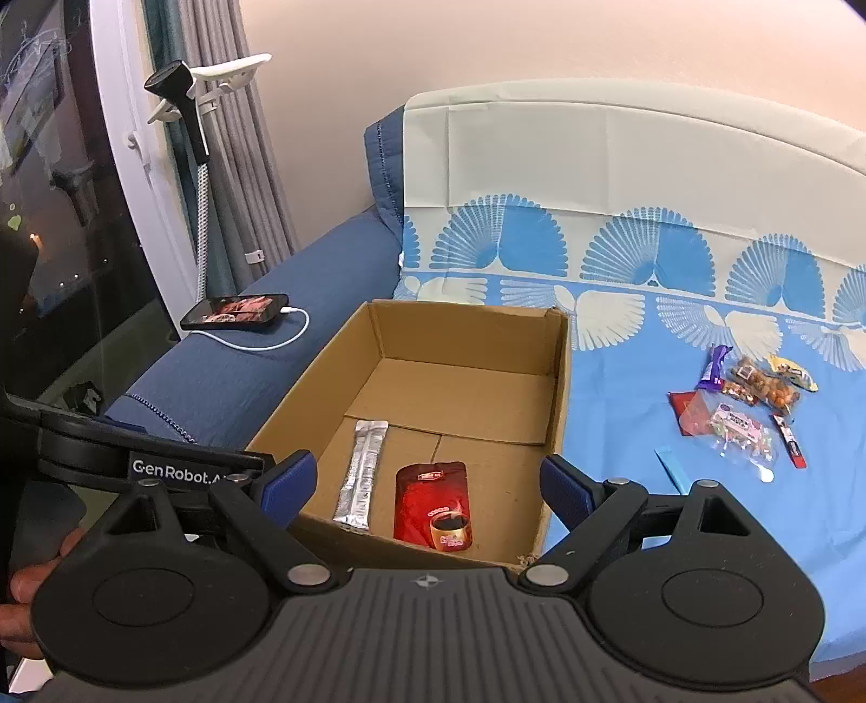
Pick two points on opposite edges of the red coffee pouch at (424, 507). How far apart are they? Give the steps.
Actual size: about 7.6 cm
Edges: (394, 510), (469, 505)
Size in pixels = sqrt((469 - 394)^2 + (510 - 505)^2) = 75 px
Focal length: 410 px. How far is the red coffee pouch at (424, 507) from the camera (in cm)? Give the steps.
Distance = focal length * actual size / size in pixels = 410 * 7.6 / 75 = 41.5 cm
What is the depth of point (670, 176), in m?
0.587
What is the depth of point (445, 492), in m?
0.400
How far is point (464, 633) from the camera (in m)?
0.045
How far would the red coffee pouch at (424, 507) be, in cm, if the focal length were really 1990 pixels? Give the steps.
Distance = focal length * actual size / size in pixels = 1990 * 7.6 / 75 = 201.7 cm
